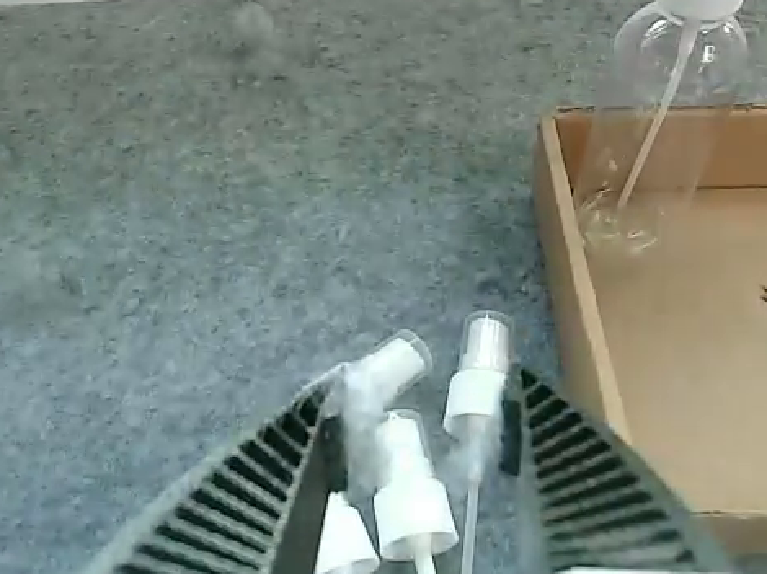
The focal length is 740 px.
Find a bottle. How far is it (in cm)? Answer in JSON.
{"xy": [678, 52], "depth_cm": 21.6}
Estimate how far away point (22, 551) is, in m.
0.222
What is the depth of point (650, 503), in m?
0.094
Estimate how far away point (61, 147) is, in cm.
32.6
